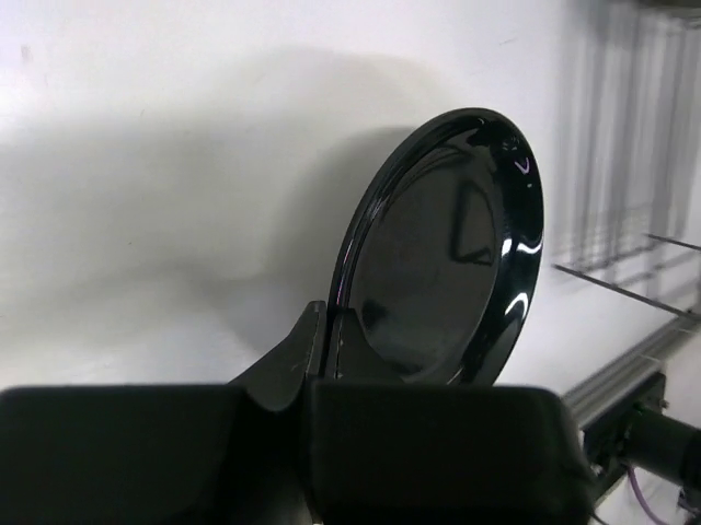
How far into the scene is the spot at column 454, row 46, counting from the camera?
roughly 242 millimetres
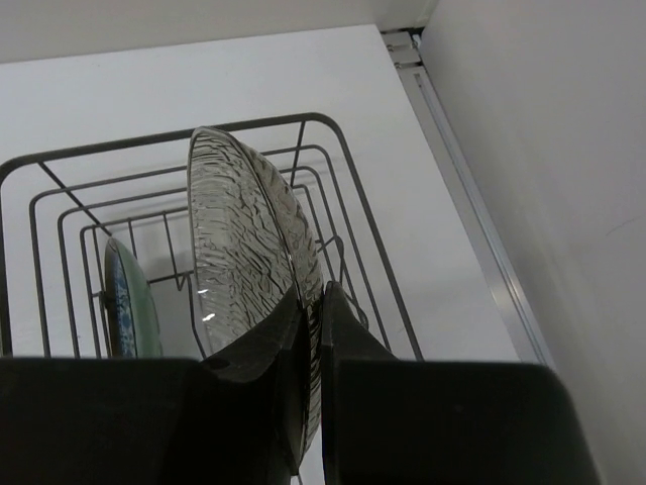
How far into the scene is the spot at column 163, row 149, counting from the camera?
roughly 407 millimetres
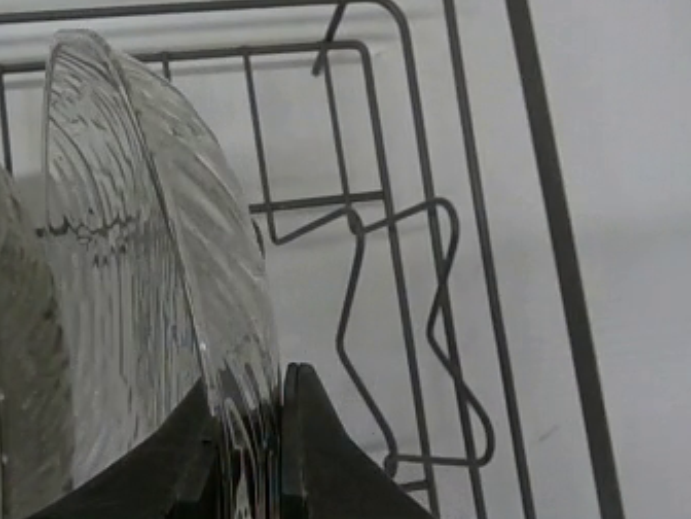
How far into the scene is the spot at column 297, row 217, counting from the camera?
roughly 322 millimetres
